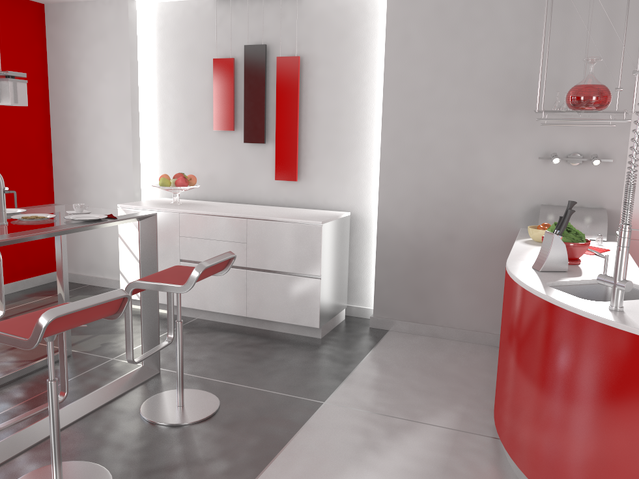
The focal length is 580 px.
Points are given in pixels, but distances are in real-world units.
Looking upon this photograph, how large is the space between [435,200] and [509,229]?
0.56 metres

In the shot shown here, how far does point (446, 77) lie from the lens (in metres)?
4.06

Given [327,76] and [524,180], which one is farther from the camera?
[327,76]

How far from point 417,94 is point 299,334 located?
1961mm

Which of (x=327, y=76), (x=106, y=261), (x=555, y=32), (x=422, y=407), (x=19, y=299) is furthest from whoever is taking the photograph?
(x=106, y=261)

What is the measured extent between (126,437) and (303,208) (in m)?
2.51

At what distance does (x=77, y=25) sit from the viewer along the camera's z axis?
5.19m

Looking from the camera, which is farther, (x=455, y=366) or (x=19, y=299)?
(x=19, y=299)

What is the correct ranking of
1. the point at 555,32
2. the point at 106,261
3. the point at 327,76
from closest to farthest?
the point at 555,32
the point at 327,76
the point at 106,261

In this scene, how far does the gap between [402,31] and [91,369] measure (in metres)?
3.10

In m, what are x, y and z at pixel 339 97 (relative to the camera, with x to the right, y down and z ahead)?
(0.16, -1.13, 4.59)

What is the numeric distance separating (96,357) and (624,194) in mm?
3240

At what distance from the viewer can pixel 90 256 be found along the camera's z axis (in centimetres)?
555

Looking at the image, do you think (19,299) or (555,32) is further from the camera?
(19,299)

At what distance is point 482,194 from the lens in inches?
161

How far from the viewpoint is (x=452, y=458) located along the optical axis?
2.71 metres

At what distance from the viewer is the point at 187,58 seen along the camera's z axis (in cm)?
506

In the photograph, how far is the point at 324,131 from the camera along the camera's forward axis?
4684 millimetres

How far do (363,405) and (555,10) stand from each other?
279 centimetres

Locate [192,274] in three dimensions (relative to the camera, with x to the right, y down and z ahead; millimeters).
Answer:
(-606, 166, 2759)

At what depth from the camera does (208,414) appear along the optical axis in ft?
9.97

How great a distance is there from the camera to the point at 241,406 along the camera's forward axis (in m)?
3.17

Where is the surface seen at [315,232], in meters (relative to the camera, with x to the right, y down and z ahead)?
(-0.03, -0.05, 4.10)
